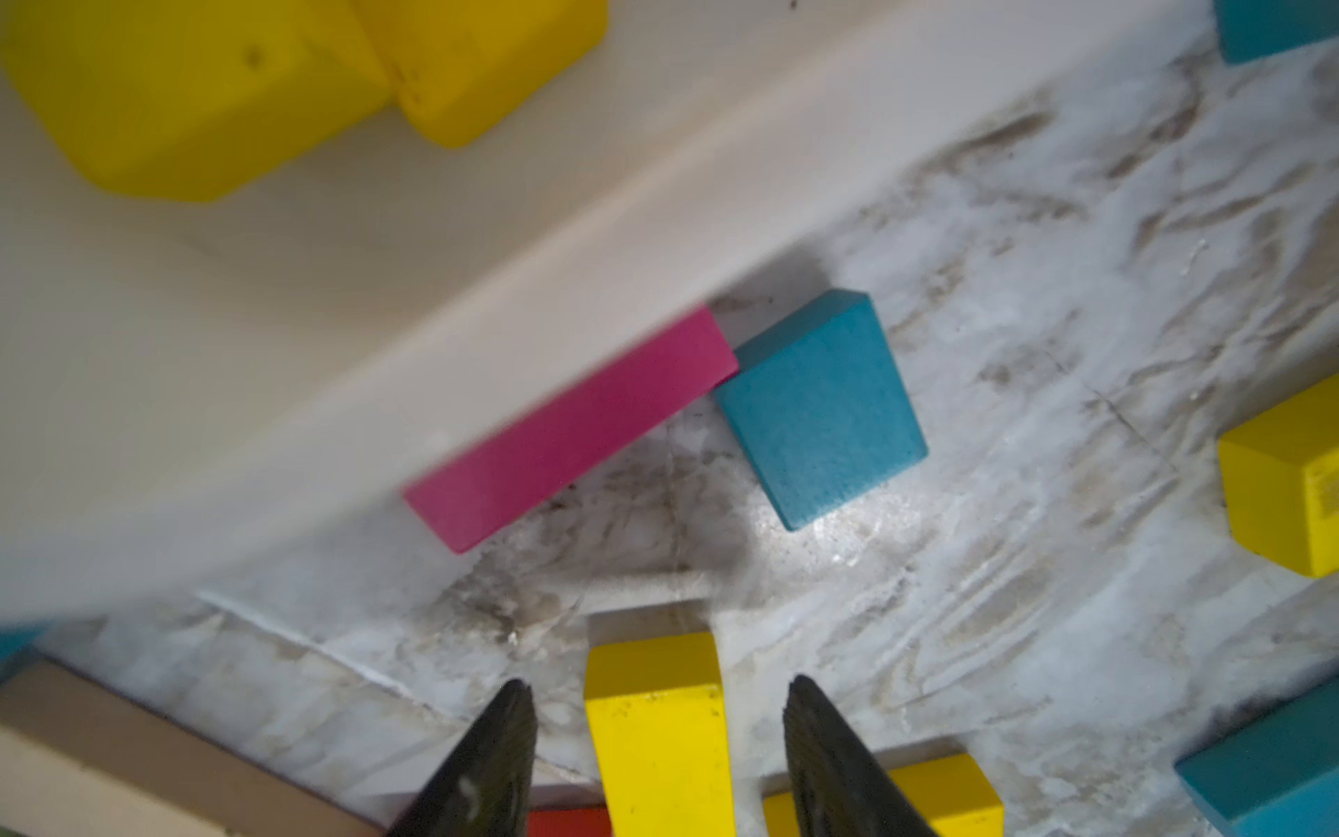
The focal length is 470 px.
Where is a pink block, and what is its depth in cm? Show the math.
Location: (523, 463)
Edges: (428, 525), (724, 338)
Size in the image = √((724 - 428)² + (525 - 338)²) = 350 px
Actual size ≈ 5.7 cm
Depth = focal length · actual size / size in the image = 470 · 5.7 / 350 = 7.7 cm
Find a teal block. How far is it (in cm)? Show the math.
Location: (816, 405)
Edges: (743, 448), (895, 366)
Size in the image = √((895 - 743)² + (448 - 366)²) = 173 px
Actual size ≈ 2.7 cm
Depth = focal length · actual size / size in the image = 470 · 2.7 / 173 = 7.3 cm
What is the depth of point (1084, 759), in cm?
13.2
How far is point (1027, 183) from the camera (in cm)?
8.1
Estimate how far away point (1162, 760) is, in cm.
13.4
